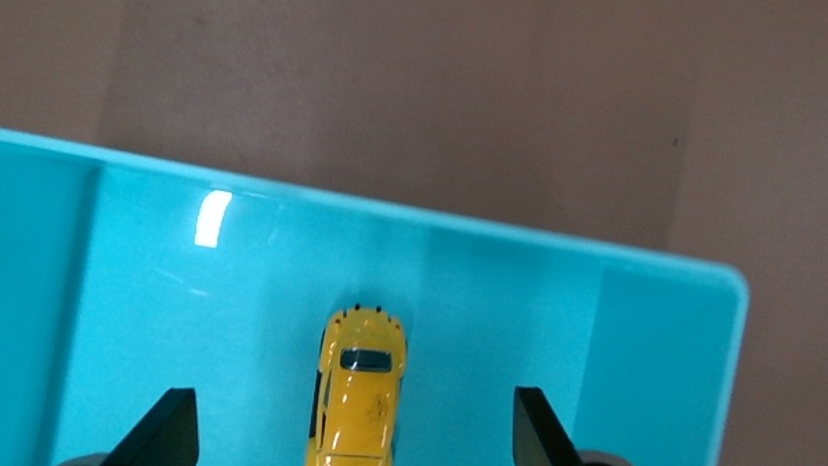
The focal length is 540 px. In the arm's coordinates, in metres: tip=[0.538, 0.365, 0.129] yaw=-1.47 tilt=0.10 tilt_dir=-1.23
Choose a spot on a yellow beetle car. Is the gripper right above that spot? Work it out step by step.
Yellow beetle car: pixel (362, 358)
Spot straight below the gripper: (348, 291)
Error right in the image ≈ 0.006 m
Error up in the image ≈ -0.024 m
Image right, in the arm's axes = (cos(yaw), sin(yaw)) = (cos(-1.47), sin(-1.47)) = (0.101, -0.995)
Image up, in the arm's axes = (-sin(yaw), cos(yaw)) = (0.995, 0.101)
Move = error right · image right + error up · image up = 0.006 · (0.101, -0.995) + (-0.024) · (0.995, 0.101) = (-0.023, -0.008) m
New position = tip + move = (0.538, 0.365) + (-0.023, -0.008) = (0.515, 0.357) m
Length of the move = √((-0.023)² + (-0.008)²) = 0.024 m
Lined up (within 0.02 m)? 0.024 ≥ 0.02, so no
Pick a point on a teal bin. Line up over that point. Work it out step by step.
Teal bin: pixel (114, 278)
Spot straight below the gripper: (348, 291)
Error right in the image ≈ -0.125 m
Error up in the image ≈ 0.013 m
Image right, in the arm's axes = (cos(yaw), sin(yaw)) = (cos(-1.47), sin(-1.47)) = (0.101, -0.995)
Image up, in the arm's axes = (-sin(yaw), cos(yaw)) = (0.995, 0.101)
Move = error right · image right + error up · image up = -0.125 · (0.101, -0.995) + 0.013 · (0.995, 0.101) = (0.000, 0.126) m
New position = tip + move = (0.538, 0.365) + (0.000, 0.126) = (0.538, 0.491) m
Length of the move = √(0.000² + 0.126²) = 0.126 m
Lined up before moving (within 0.02 m)? 0.126 ≥ 0.02, so no
